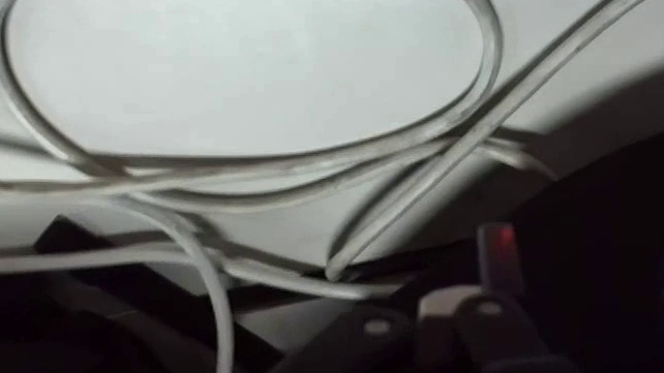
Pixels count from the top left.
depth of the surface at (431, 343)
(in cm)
12.3 centimetres
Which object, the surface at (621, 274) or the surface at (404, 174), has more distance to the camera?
the surface at (404, 174)
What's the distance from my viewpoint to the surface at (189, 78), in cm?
37.7 centimetres
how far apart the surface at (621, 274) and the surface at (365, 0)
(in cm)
16.7 centimetres
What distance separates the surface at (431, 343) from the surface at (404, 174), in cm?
28.0 centimetres
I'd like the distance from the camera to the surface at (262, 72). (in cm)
37.3 centimetres
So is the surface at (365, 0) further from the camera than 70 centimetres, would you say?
no
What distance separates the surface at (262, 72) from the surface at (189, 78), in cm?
3.4 centimetres
